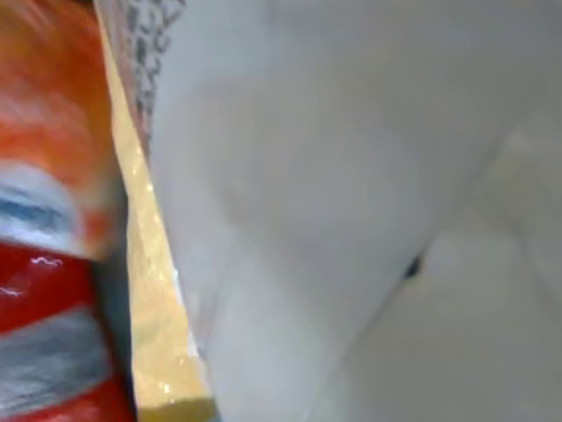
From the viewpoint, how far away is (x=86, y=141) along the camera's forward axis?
16.1cm

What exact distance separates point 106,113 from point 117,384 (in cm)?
10.8

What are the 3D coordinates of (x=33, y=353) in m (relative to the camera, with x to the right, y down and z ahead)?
(-0.083, 0.049, 0.190)

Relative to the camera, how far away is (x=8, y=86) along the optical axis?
0.16 metres

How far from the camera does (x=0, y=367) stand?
18.8cm

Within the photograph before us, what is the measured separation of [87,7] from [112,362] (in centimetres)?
12.8

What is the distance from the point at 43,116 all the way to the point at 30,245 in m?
0.04

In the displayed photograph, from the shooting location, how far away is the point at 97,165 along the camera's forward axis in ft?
0.53

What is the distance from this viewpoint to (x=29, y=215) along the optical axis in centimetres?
16.9

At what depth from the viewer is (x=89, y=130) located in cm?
16.0

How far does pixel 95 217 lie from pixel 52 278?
1.61 inches

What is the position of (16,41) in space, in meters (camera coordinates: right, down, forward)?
(-0.071, -0.046, 0.152)

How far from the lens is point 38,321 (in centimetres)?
19.2

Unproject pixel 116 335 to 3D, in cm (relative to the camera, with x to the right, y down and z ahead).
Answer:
(-6.2, 4.8, 21.0)

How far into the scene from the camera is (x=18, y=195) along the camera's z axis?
16.7 centimetres

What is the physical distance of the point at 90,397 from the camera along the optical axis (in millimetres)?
201
